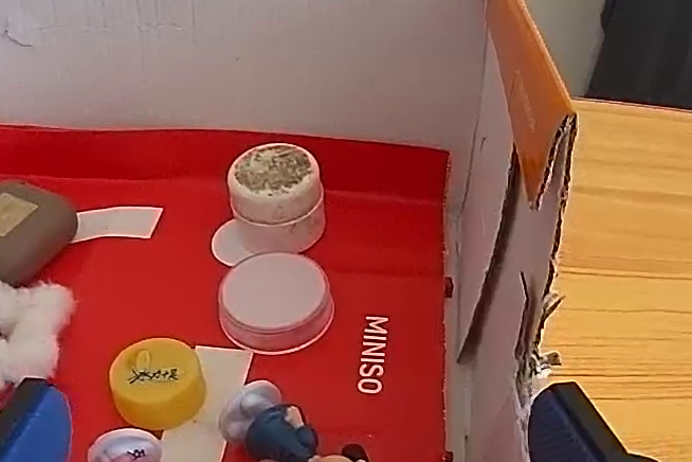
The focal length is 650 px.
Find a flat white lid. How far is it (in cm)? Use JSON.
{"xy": [275, 300], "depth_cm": 21.5}
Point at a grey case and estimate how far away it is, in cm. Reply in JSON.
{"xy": [11, 231], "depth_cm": 23.4}
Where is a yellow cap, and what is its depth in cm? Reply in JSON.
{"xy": [159, 381], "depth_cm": 18.5}
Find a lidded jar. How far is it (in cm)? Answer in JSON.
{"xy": [277, 185], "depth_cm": 23.4}
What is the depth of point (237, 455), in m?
0.176
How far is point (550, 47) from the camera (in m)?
1.199
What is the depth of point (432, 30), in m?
0.230
